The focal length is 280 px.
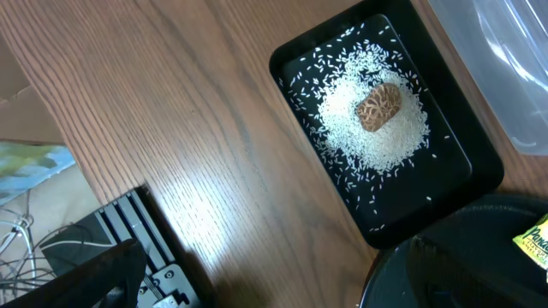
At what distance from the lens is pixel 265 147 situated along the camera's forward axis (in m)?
0.36

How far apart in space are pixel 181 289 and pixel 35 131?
76.8cm

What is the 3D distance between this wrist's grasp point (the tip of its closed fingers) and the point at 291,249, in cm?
28.5

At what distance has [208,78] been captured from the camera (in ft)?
1.21

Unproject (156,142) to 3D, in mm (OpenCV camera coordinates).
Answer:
(-159, -16, 367)

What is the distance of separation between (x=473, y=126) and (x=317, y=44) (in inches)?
8.69

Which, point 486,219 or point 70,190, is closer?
point 486,219

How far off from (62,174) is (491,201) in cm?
139.0

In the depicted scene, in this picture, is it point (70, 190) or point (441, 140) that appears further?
point (70, 190)

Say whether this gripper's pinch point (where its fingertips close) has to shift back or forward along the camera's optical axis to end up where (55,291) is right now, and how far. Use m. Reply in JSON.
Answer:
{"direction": "back", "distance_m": 0.035}

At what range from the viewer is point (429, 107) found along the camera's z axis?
36.1 cm

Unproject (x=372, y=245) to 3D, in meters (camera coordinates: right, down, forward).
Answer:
(0.123, 0.116, 0.355)

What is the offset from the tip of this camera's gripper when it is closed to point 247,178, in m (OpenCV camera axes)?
(-0.037, -0.002, 0.270)

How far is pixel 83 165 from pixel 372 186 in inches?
15.14

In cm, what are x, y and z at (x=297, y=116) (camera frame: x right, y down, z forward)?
(2.8, -4.9, 36.2)

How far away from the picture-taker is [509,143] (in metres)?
0.36

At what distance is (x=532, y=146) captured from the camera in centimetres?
35.9

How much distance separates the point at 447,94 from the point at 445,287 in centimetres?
34.3

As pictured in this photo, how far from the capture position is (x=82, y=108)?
0.37 metres

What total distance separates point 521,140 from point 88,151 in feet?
1.88

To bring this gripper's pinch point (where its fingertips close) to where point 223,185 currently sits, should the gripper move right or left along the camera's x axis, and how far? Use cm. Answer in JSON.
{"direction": "left", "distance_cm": 6.7}

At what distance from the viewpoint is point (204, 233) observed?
365 mm

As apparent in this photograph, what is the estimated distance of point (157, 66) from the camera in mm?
368

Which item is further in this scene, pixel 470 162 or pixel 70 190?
pixel 70 190

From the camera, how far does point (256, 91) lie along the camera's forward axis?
1.200 feet
